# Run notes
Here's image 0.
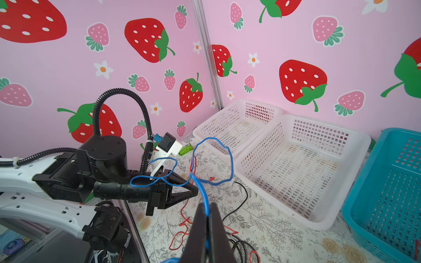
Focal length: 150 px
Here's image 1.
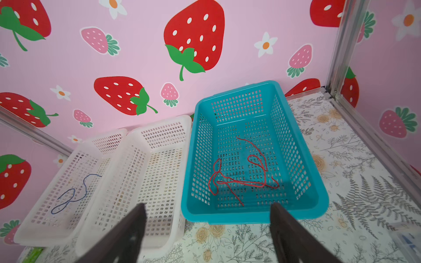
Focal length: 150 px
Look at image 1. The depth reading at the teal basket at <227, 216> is 26 centimetres.
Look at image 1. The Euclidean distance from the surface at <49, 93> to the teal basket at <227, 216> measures 73 centimetres.
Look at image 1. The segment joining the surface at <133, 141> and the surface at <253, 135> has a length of 42 centimetres.
